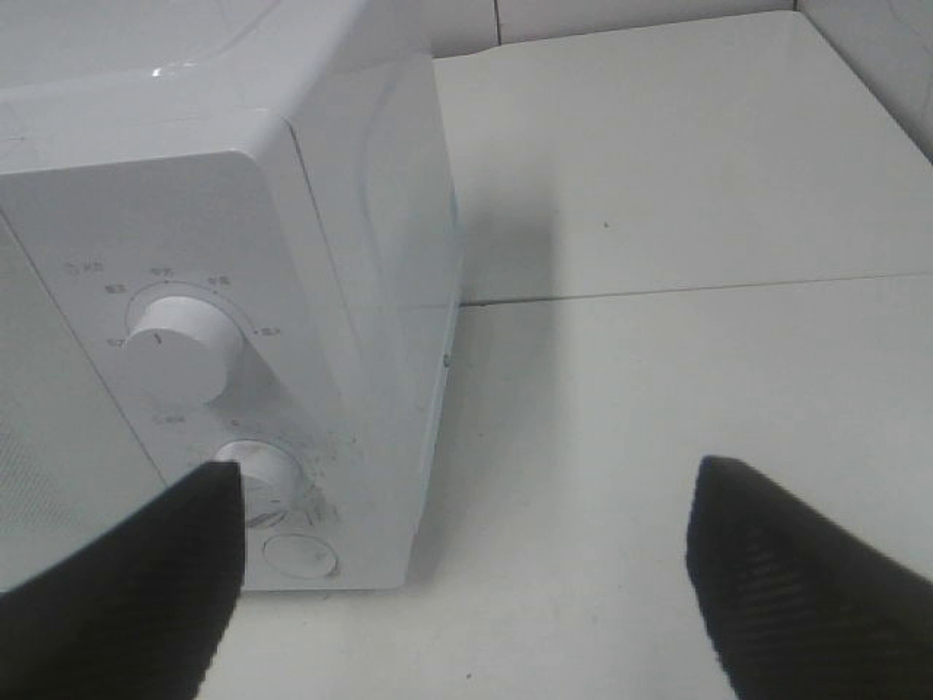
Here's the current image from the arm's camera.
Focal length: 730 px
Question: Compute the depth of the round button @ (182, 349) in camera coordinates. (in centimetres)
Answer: 24.8

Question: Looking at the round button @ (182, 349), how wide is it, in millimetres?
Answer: 36

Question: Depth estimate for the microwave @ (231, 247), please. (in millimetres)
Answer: 241

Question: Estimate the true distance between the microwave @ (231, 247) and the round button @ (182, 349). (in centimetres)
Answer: 3.9

